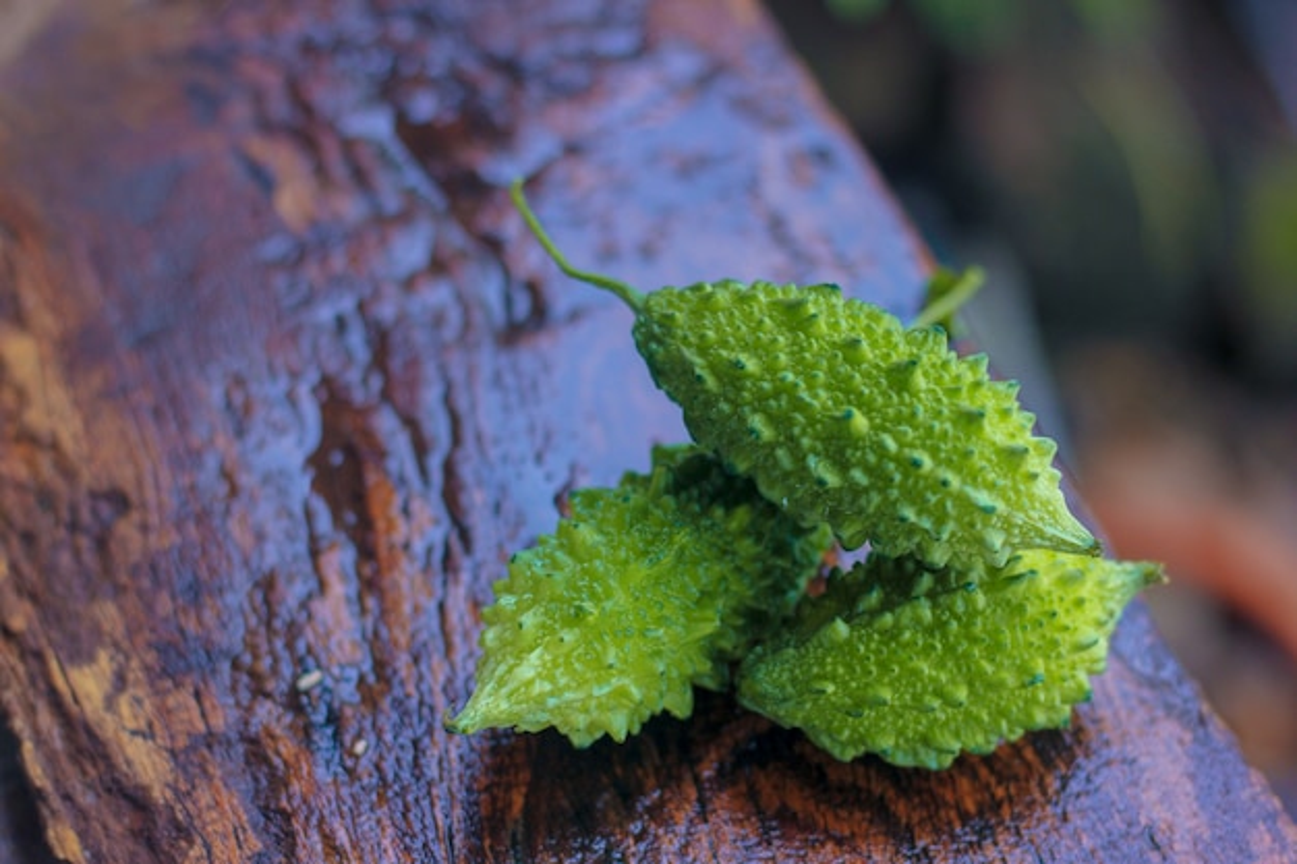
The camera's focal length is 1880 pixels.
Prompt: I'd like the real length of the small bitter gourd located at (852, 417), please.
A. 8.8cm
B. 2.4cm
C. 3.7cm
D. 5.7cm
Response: A

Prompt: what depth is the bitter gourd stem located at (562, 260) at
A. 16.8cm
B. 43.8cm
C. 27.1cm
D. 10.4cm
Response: C

